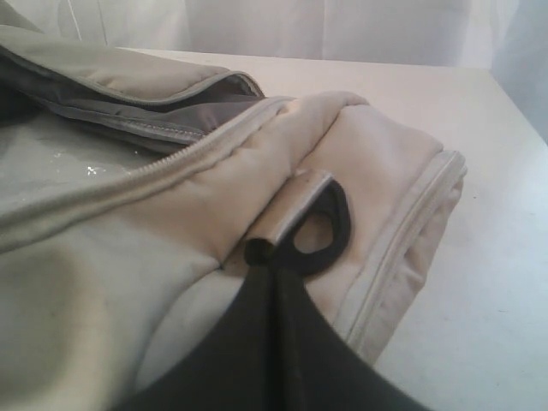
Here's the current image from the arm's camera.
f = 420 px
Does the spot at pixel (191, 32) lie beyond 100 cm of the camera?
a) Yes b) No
b

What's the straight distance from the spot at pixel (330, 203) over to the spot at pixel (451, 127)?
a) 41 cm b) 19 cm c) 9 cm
a

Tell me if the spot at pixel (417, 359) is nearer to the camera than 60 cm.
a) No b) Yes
b

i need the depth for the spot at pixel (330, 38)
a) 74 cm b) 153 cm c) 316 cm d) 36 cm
a

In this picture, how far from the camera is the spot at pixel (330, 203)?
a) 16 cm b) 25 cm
a

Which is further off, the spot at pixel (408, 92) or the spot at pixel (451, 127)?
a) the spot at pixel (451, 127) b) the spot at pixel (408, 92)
b

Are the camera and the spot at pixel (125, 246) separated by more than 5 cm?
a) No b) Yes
b

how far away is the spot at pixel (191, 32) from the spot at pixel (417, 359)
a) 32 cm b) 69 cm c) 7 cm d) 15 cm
b

